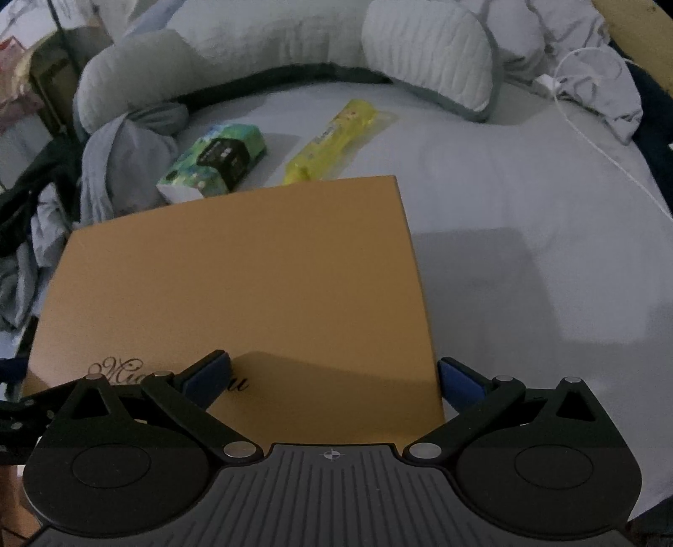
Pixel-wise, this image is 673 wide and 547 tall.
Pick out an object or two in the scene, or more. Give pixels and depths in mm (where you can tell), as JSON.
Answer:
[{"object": "grey curved pillow", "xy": [294, 46], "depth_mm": 427}, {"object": "white cable", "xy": [617, 164]}]

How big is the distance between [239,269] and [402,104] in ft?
1.465

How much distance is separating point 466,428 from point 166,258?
17.8cm

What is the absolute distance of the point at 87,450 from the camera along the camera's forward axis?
0.144ft

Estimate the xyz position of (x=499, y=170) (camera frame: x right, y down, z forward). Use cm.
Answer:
(21.8, -15.1, 36.2)

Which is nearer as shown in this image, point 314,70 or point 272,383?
point 272,383

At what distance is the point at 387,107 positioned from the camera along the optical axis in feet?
1.503

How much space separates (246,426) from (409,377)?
2.89 inches

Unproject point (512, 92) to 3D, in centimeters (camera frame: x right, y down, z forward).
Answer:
(35.7, -38.5, 47.7)

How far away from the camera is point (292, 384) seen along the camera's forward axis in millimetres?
131

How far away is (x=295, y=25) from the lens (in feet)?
1.289

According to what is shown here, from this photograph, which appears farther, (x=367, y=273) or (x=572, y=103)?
(x=572, y=103)

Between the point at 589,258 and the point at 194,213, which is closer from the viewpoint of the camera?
the point at 194,213

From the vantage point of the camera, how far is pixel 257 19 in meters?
0.381

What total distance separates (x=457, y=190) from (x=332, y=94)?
31.1 cm

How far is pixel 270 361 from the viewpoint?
0.447ft

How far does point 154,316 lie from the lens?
15.3 centimetres

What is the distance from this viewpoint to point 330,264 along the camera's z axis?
157mm
